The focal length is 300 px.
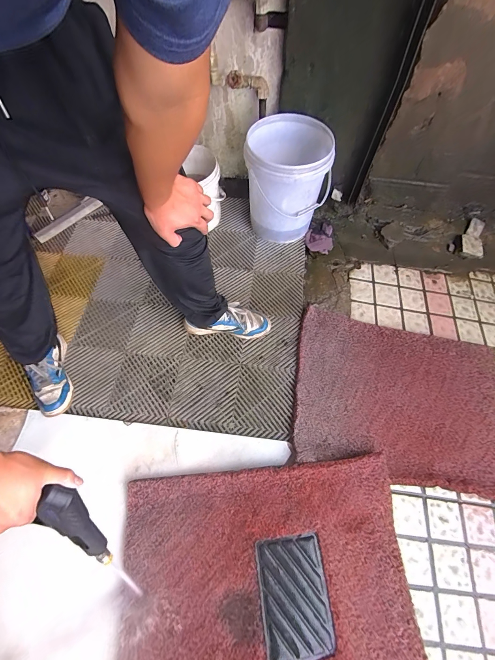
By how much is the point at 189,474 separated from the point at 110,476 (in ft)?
0.75

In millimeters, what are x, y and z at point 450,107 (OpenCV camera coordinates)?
(717, -784, 1054)

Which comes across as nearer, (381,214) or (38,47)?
(38,47)

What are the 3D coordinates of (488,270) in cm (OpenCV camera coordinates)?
(115.4, -28.3, 143.5)

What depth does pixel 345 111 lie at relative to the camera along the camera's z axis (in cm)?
112.0

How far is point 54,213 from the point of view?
1.37 m

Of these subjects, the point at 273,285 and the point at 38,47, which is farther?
the point at 273,285

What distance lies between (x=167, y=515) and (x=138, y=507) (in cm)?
8.3

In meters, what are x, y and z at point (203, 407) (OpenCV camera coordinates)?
(-0.139, 0.247, 0.956)

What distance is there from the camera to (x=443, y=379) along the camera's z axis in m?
1.10

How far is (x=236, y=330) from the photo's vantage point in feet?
3.32

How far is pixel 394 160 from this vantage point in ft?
4.19

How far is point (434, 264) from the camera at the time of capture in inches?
57.12

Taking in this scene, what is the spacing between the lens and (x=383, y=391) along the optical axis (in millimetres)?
1046

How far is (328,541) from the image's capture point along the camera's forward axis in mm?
796

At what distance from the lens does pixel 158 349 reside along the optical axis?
3.445ft

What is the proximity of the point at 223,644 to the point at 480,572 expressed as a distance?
2.469 ft

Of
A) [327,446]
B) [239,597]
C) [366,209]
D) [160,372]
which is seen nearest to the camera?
[239,597]

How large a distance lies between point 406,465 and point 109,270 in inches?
50.62

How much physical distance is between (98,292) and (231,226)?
623 millimetres

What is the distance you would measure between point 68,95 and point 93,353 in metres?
0.79

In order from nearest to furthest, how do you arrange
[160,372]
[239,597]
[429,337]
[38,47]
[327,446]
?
[38,47], [239,597], [327,446], [160,372], [429,337]

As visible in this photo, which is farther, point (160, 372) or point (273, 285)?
point (273, 285)
